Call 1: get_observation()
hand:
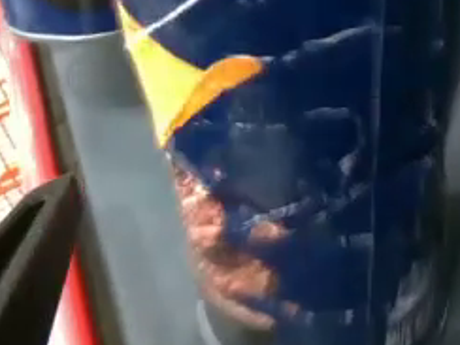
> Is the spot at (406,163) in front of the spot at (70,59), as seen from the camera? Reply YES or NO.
YES
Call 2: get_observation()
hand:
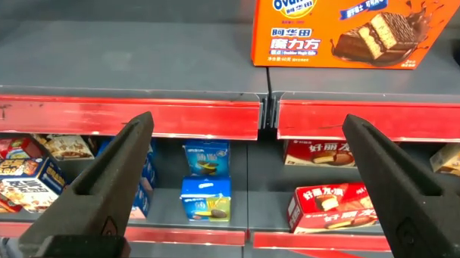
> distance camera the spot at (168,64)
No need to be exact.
281 mm
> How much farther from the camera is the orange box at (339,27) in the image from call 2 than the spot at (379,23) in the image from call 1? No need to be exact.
147 mm
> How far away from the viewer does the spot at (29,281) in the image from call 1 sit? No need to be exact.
97 mm
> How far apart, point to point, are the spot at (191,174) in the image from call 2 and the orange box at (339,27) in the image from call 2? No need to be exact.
506 mm
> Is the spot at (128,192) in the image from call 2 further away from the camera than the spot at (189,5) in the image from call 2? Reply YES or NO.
NO
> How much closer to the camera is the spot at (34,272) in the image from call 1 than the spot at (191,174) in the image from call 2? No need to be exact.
543 mm
